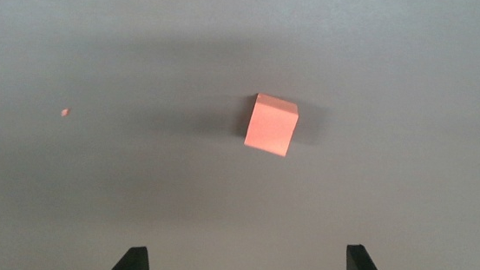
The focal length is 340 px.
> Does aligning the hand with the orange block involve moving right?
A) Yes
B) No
A
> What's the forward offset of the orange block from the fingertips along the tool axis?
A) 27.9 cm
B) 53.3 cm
A
